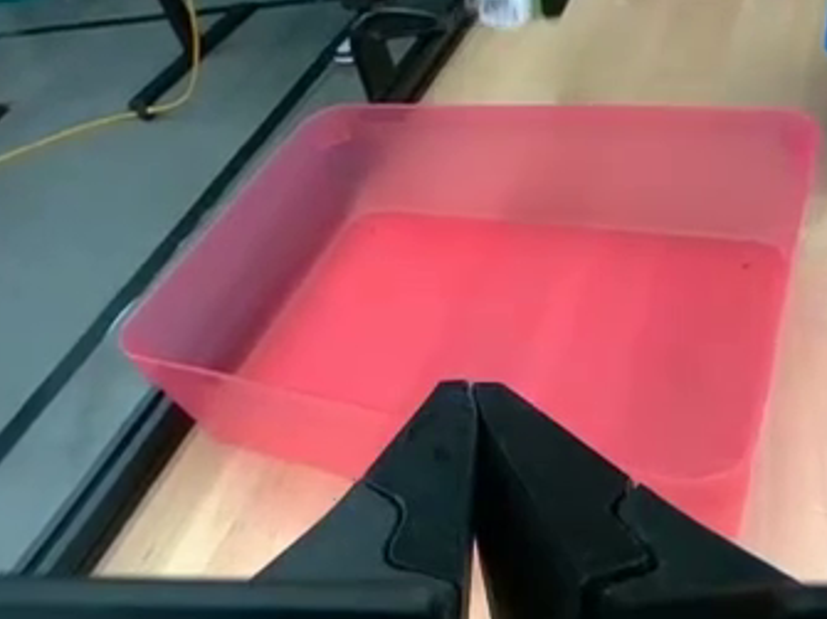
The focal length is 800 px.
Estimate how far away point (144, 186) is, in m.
2.308
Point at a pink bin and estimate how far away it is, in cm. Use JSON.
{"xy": [539, 250], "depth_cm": 40.3}
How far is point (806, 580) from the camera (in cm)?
25.0
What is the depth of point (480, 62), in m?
0.567
